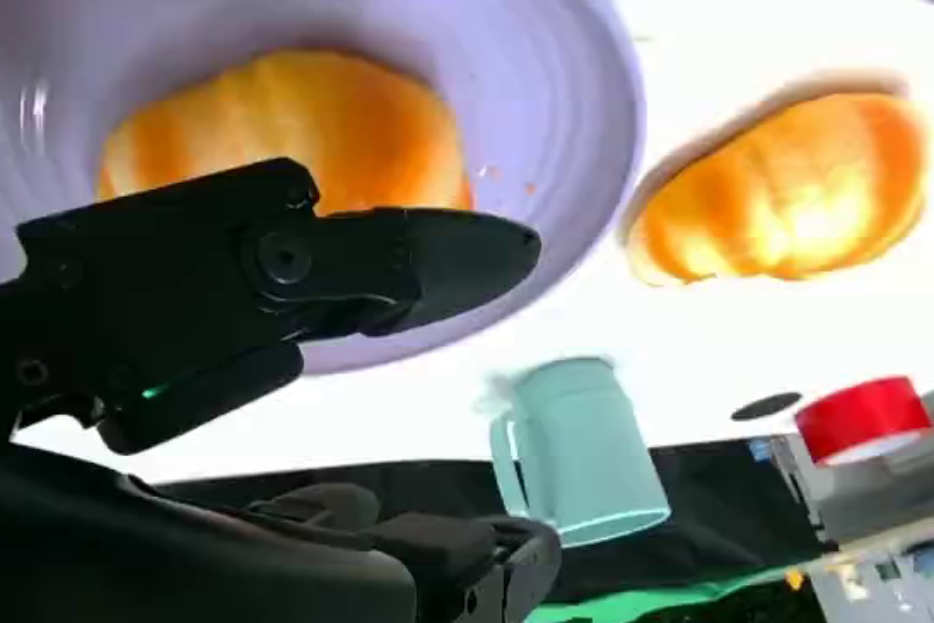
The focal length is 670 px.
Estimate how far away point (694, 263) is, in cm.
25.1
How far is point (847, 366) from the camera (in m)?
0.49
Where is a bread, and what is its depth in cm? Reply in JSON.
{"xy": [373, 135], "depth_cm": 15.7}
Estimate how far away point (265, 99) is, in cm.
15.6
